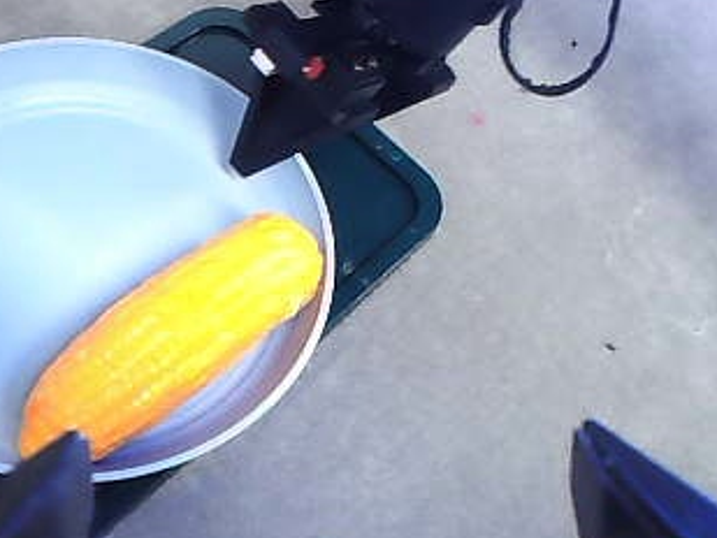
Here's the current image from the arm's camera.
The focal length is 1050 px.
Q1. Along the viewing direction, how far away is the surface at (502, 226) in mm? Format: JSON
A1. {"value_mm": 522}

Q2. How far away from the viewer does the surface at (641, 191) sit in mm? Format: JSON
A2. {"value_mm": 557}

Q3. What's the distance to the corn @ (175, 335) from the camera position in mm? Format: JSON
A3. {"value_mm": 398}

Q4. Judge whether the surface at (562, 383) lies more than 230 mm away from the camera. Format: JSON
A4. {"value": true}

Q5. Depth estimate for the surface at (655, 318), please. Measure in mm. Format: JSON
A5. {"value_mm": 519}

